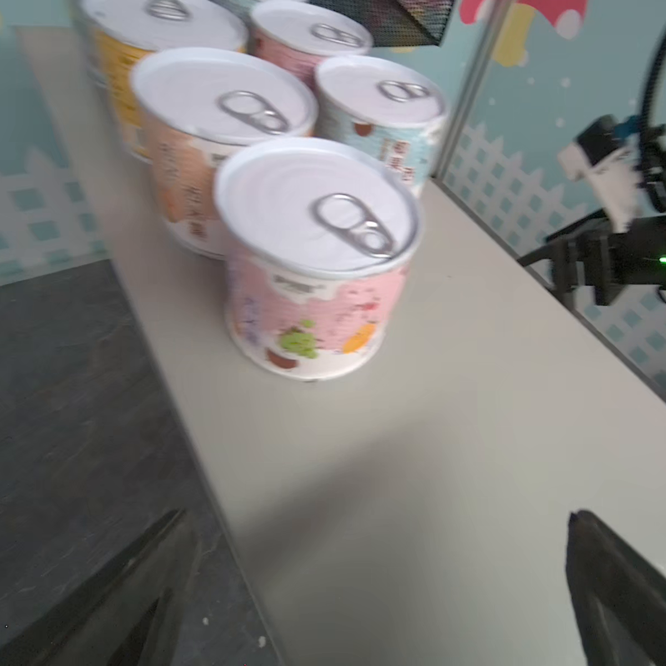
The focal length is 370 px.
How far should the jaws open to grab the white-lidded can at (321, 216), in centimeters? 6.5 centimeters
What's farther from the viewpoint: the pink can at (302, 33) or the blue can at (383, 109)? the pink can
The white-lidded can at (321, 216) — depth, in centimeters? 13.0 centimeters
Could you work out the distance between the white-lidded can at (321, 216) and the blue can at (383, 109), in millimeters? 97 millimeters
